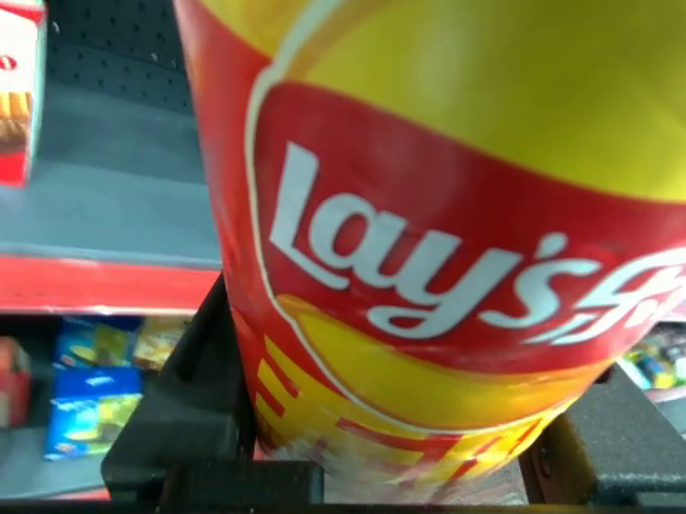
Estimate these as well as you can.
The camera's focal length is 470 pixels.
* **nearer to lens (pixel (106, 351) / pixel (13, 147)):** Pixel (13, 147)
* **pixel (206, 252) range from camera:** 44 centimetres
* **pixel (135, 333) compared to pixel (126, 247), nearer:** Pixel (126, 247)
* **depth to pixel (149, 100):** 62 centimetres
